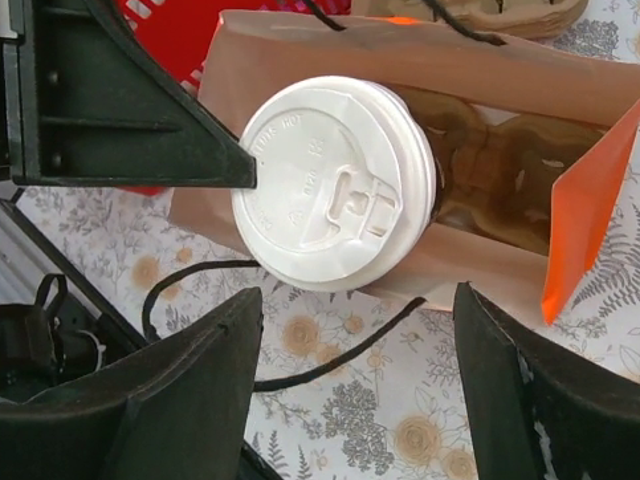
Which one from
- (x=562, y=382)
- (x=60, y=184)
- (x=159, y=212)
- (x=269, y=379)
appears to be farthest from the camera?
(x=159, y=212)

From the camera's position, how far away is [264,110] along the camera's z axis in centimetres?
21.6

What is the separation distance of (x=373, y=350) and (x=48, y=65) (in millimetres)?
363

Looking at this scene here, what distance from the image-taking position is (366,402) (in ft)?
1.554

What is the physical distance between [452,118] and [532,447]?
16.53 inches

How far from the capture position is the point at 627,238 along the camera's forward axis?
0.411m

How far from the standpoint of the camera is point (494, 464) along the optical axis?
0.102 metres

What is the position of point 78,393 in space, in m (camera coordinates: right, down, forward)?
(-0.035, 0.022, 0.078)

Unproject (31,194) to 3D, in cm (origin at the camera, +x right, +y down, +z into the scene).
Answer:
(-39.2, -6.3, 73.6)

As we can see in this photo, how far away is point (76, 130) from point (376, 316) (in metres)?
0.337

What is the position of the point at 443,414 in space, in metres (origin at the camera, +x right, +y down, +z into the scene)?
(0.107, 0.150, 0.443)

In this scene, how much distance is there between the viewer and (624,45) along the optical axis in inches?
17.64

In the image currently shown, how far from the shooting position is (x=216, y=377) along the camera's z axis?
10.4cm

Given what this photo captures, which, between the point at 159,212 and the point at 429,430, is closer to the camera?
the point at 429,430

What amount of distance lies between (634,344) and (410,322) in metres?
0.185

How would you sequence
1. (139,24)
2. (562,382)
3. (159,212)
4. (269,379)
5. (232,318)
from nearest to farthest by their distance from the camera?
(562,382)
(232,318)
(139,24)
(269,379)
(159,212)

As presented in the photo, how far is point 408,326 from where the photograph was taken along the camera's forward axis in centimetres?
47.3

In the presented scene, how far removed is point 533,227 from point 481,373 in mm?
357

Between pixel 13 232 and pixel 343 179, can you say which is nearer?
pixel 343 179

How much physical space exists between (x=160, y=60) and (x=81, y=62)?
29.4 cm

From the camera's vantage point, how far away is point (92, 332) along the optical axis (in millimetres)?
614

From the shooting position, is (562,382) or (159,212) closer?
(562,382)

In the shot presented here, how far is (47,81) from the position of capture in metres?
0.194
